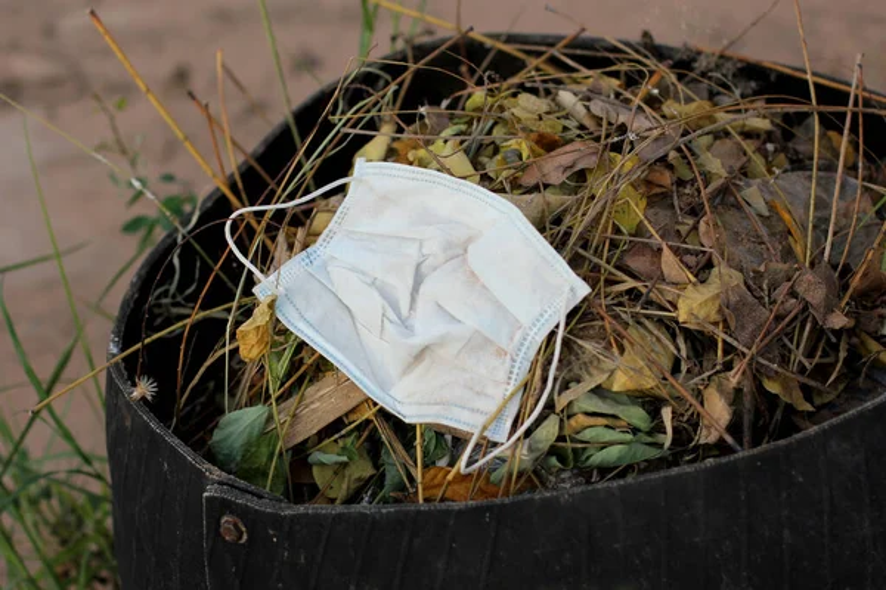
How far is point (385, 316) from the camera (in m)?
1.058
